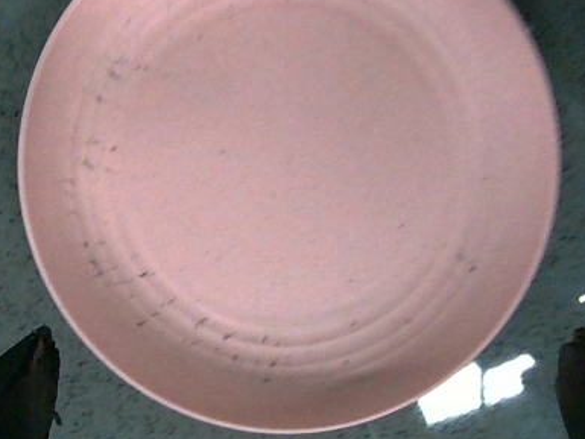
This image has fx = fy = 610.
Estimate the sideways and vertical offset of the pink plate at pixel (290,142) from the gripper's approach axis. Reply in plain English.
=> Move 0.4 inches to the right and 1.4 inches down.
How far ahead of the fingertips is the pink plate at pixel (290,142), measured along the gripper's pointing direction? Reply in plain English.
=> I'd say 7.0 inches.
